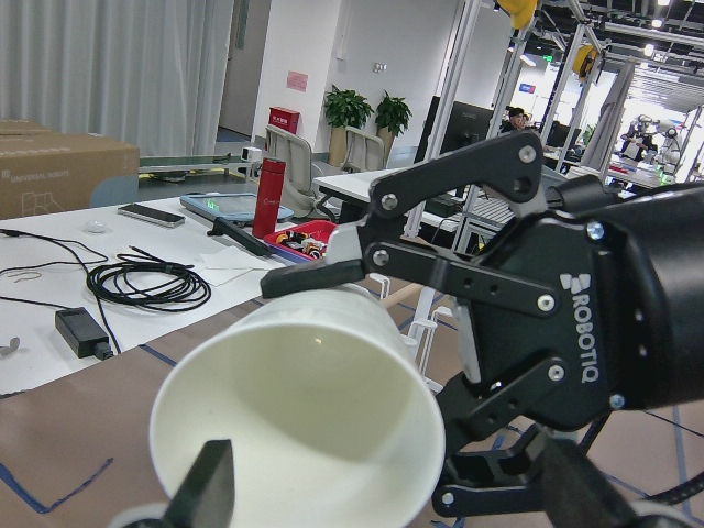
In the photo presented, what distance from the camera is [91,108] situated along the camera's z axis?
364.0 centimetres

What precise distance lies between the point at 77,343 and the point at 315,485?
709mm

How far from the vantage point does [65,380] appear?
2.014 ft

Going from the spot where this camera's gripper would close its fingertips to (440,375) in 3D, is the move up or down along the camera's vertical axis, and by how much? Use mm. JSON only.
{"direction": "down", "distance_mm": 118}

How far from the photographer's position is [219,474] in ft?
0.424

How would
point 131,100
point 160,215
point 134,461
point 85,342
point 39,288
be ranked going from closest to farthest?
point 134,461 < point 85,342 < point 39,288 < point 160,215 < point 131,100

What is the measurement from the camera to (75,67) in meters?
3.447

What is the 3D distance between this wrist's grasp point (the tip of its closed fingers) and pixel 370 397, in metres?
0.050

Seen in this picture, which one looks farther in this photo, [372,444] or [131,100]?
[131,100]

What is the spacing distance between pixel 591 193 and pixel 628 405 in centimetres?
7.6

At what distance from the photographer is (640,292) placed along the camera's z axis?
0.158 m

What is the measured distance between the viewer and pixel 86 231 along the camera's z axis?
121.3 centimetres

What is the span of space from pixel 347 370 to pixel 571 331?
92 mm

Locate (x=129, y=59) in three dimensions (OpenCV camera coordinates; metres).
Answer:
(-1.659, -1.519, 3.750)

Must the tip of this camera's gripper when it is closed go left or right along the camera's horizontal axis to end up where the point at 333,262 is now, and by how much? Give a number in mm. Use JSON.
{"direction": "left", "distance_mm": 20}

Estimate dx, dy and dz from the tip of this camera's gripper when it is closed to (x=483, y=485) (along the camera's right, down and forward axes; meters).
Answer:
(0.036, 0.025, 0.030)

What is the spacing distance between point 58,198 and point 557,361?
310.4 cm

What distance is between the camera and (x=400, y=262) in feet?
0.562

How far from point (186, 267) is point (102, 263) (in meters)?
0.171

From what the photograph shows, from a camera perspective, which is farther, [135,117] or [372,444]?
[135,117]

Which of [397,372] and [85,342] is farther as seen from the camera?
[85,342]

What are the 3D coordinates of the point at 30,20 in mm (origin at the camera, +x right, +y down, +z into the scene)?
(-1990, -1509, 3108)

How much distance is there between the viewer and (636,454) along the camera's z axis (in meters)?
0.743

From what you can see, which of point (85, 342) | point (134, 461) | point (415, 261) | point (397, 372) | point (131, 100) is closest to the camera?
point (415, 261)

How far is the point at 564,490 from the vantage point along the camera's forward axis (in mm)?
132

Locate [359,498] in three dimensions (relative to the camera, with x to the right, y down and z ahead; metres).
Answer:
(0.002, 0.083, 0.183)

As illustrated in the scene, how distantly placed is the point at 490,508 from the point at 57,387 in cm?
57.6
